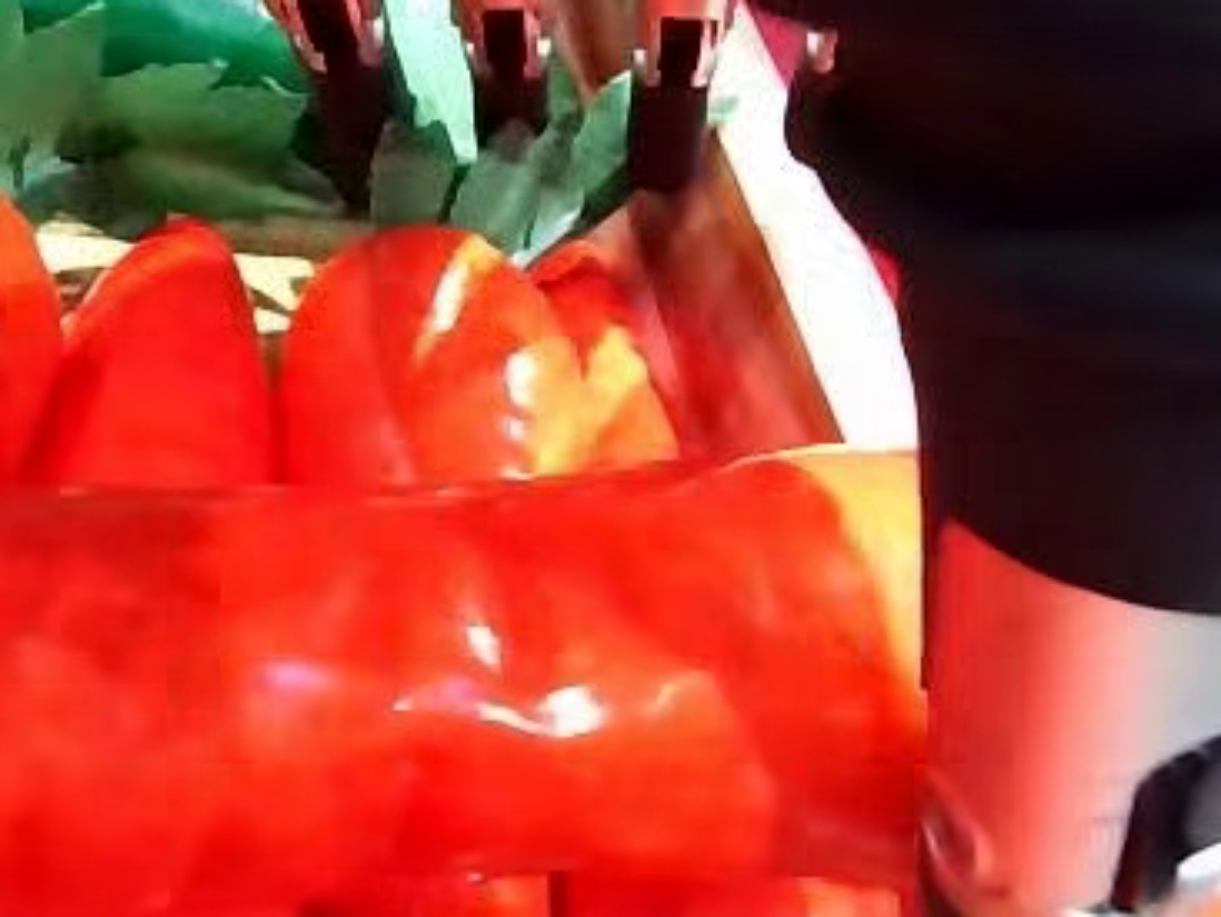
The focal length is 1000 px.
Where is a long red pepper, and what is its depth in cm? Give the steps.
Location: (28, 705)
Edge pixels: (214, 499), (229, 896)
Size in the image = √((229 - 214)² + (896 - 499)²) = 397 px
Physical size ≈ 3.1 cm
Depth = focal length · physical size / size in the image = 1000 · 3.1 / 397 = 7.8 cm
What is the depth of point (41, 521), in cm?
8.0
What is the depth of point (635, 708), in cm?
8.0
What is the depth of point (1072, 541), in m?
0.06
